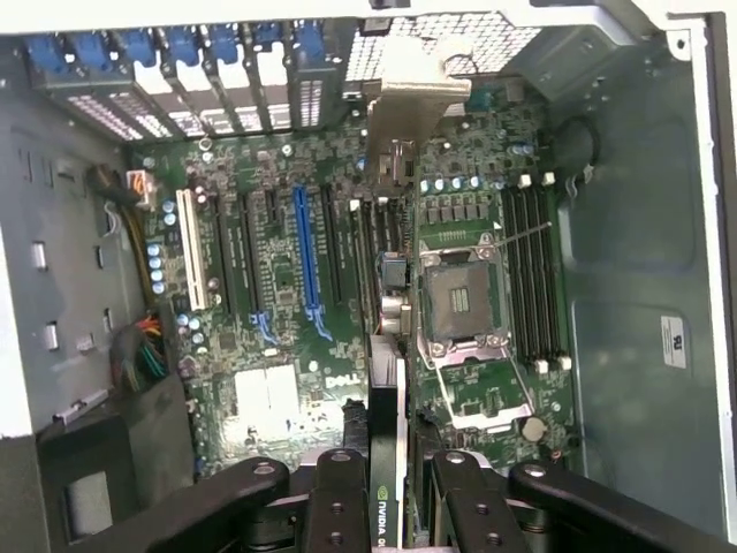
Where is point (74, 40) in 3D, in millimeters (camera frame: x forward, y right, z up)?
(206, -135, 111)

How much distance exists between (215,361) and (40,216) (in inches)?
6.27

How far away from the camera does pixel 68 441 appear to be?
0.659ft

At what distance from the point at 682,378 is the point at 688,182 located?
0.11 meters

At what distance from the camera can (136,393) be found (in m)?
0.26

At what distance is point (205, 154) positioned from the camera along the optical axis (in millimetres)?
334

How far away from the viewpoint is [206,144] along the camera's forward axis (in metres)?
0.33

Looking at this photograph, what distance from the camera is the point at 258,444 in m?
0.34

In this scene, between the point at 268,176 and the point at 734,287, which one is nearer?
the point at 734,287

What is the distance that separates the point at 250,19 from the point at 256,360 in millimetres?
231

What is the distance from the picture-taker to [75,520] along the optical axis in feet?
0.67

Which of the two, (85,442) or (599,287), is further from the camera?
(599,287)

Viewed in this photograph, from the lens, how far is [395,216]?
351 mm

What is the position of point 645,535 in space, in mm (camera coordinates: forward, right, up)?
(77, 48, -44)

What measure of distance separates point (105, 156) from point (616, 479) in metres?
0.43

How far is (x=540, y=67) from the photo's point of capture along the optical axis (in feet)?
0.96

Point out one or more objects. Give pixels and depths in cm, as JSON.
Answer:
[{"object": "green motherboard", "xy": [289, 289], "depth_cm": 34.5}, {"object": "square chip socket", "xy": [461, 304], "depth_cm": 36.2}, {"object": "gpu", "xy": [388, 427], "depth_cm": 13.5}]
